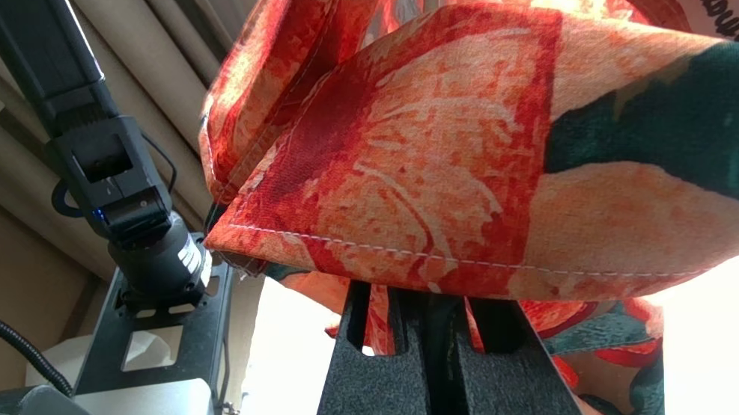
Between the point at (75, 252) and the point at (71, 84), the lens is nearest to the point at (71, 84).
The 3D distance between the point at (22, 309) and the point at (71, 84) comes to 1.46m.
The point at (93, 137) appears at a camera distance of 0.44m.
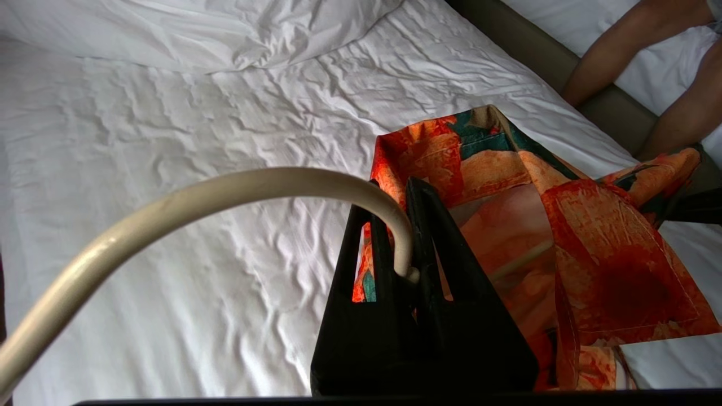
Between the point at (57, 68) and the point at (215, 261), the lens is nearest to the point at (215, 261).
The 3D distance between the point at (232, 296) and the point at (215, 261) comes to 0.07m.
The point at (207, 334) appears at a camera distance of 0.55m.
